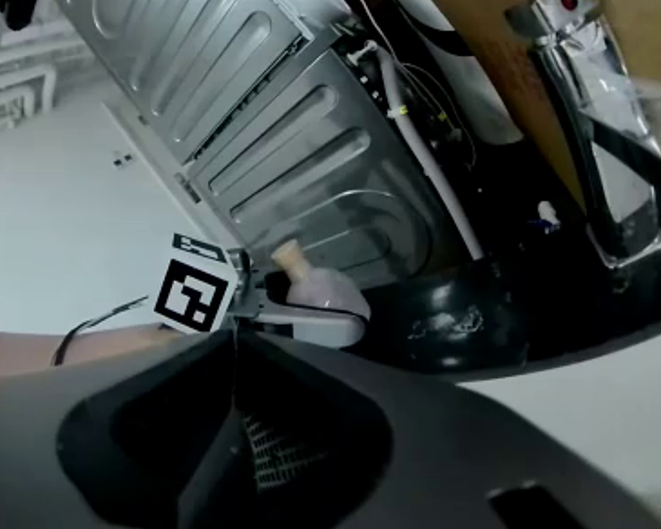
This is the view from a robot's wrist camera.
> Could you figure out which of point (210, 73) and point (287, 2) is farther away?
point (210, 73)
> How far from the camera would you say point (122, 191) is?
160 centimetres
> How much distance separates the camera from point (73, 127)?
129 centimetres
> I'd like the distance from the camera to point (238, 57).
39 centimetres
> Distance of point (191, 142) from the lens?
55 centimetres
